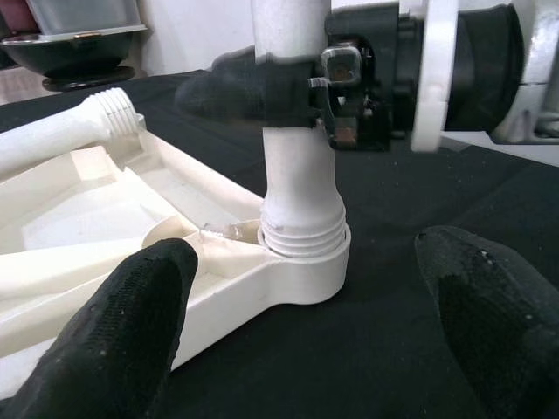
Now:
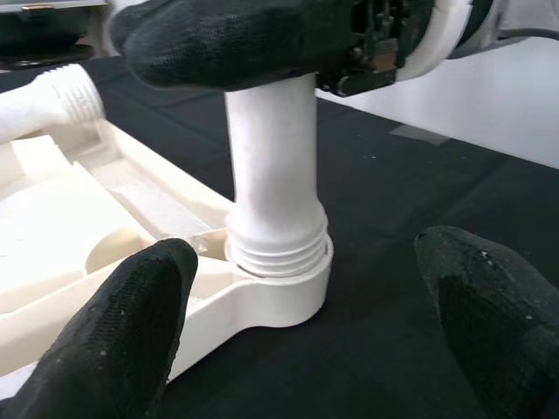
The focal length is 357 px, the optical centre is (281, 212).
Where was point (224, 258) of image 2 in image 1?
[257, 242]
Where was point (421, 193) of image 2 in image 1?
[440, 195]
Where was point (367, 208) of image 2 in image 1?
[388, 208]
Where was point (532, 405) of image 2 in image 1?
on the gripper
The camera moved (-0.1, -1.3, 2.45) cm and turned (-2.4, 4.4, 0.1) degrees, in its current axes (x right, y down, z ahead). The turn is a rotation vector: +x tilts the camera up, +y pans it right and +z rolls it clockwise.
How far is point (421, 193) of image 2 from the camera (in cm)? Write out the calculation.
Match in image 1: (440, 195)
Lens distortion: small
Without the rotation = (440, 195) rotated by (2.4, -4.4, -0.1) degrees = (409, 180)
Shift in y = 180 - 193 = -13 px
Pixels from centre = 180 - 212 = -32 px
Depth = (focal length * move down - pixels from centre * move ahead) / shift = (357 * (-1.3) - (-32) * 2.45) / (-13) = (-464.1 - (-78.4)) / (-13) = -385.7 / (-13) = 29.7 cm
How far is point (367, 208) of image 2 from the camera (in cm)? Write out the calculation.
Match in image 1: (388, 208)
Lens distortion: small
Without the rotation = (388, 208) rotated by (2.4, -4.4, -0.1) degrees = (359, 193)
Shift in y = 193 - 208 = -15 px
Pixels from centre = 193 - 212 = -19 px
Depth = (focal length * move down - pixels from centre * move ahead) / shift = (357 * (-1.3) - (-19) * 2.45) / (-15) = (-464.1 - (-46.55)) / (-15) = -417.55 / (-15) = 27.8 cm
